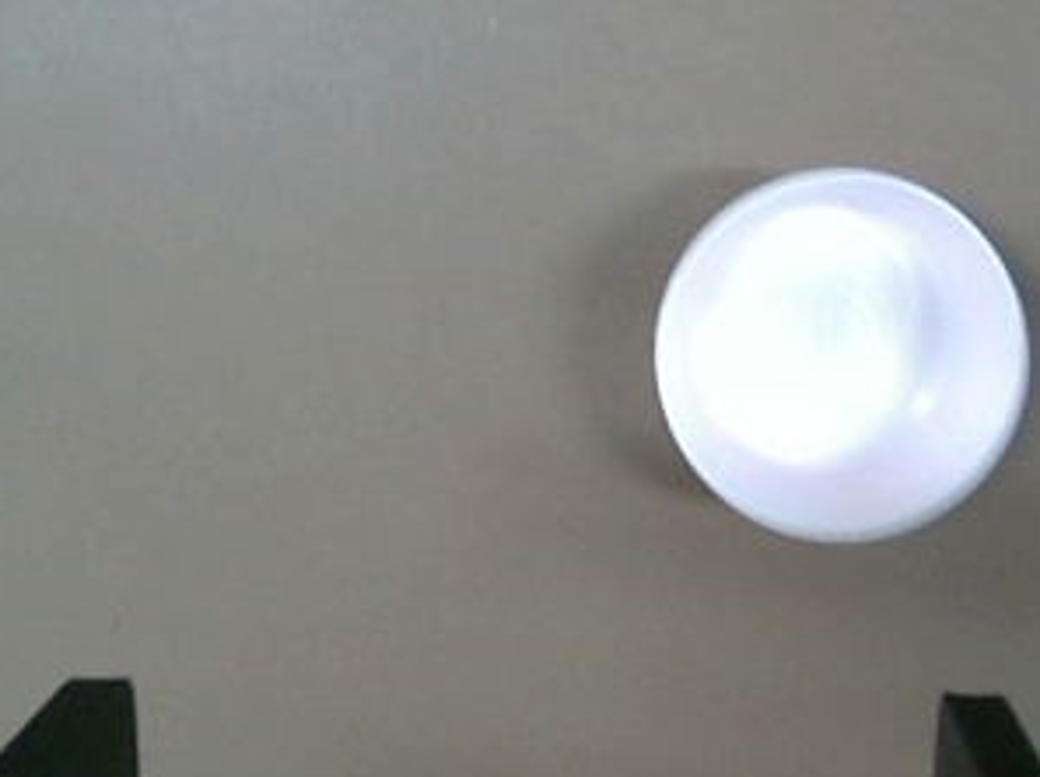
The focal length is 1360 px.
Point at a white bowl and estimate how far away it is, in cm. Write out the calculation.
Position in the image: (842, 348)
Endpoints: (656, 355), (1027, 355)
Size in pixels = 1027 - 656 = 371 px
Real size ≈ 12.1 cm
Depth = focal length · real size / size in pixels = 1360 · 12.1 / 371 = 44.4 cm
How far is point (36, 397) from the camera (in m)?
0.48
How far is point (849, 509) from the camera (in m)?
0.45
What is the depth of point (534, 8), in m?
0.47
